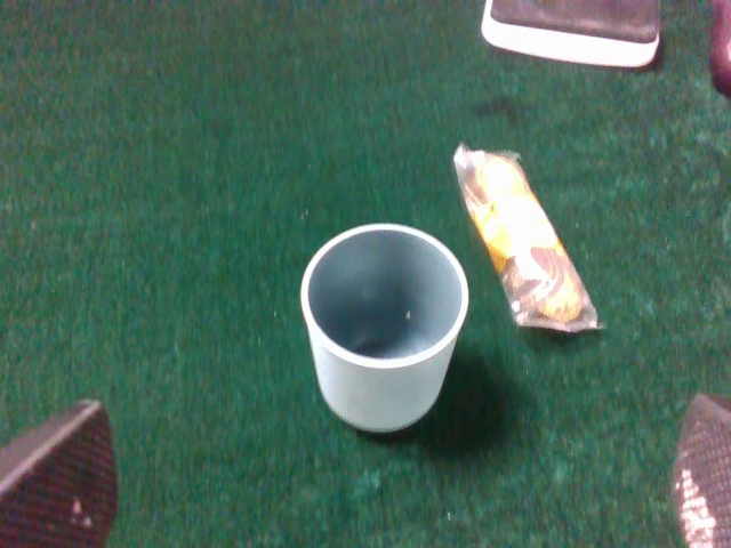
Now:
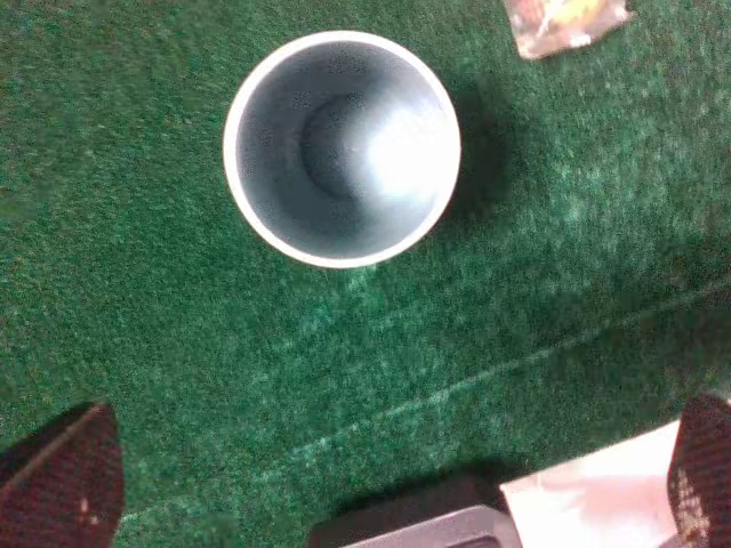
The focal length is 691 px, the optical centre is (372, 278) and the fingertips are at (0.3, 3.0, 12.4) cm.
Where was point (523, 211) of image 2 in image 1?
[515, 462]
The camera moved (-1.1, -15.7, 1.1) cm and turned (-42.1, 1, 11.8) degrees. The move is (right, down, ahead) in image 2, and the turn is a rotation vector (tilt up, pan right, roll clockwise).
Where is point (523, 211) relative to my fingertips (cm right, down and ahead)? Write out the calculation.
Match in image 1: (515, 462)
Lens distortion: small
Without the rotation = (515, 462) rotated by (42.1, -1, -11.8) degrees = (496, -111)
Parallax in y = -111 − 211 = -322 px
Pixels from centre = -111 − 278 = -389 px
Depth = (focal length × move down − pixels from centre × move ahead) ÷ parallax = (691 × (-15.7) − (-389) × 1.1) ÷ (-322) = (-10848.7 − (-427.9)) ÷ (-322) = -10420.8 ÷ (-322) = 32.4 cm
Right of the camera = (x − centre x) × depth ÷ focal length = (523 − 372) × 32.4 ÷ 691 = 7.1 cm
Down from the camera = (y − centre y) × depth ÷ focal length = (211 − 278) × 32.4 ÷ 691 = -3.1 cm
Offset = (right, down, depth) − fingertips = (7.1, -3.1, 32.4) − (0.3, 3.0, 12.4) = (6.8, -6.1, 20.0) cm
Between the fingers? no
